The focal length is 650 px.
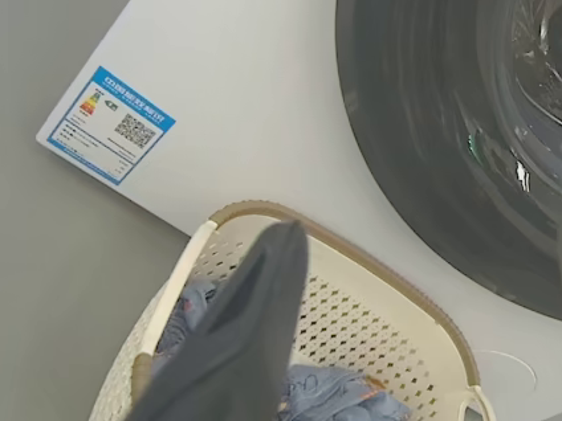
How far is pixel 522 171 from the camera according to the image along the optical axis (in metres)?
0.465

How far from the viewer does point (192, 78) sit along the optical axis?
49.8 centimetres

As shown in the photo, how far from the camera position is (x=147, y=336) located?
1.448 feet

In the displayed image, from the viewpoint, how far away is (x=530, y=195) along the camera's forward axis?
0.467m

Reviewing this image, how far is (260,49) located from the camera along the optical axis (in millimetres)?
464

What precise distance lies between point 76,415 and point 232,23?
30.0 cm

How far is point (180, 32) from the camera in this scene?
47.2 centimetres

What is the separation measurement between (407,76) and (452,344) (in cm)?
29.0

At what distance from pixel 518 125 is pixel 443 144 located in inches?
2.73

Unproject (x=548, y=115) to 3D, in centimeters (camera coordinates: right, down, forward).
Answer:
(20.2, -7.0, 47.6)

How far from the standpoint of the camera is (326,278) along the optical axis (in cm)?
59.4

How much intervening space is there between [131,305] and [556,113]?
37.7 centimetres

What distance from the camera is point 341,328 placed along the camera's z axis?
0.624 m

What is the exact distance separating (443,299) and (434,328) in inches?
1.07

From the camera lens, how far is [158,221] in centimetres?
64.3

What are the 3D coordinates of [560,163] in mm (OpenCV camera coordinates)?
(218, -34, 492)

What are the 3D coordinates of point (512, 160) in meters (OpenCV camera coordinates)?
(0.165, -0.034, 0.458)
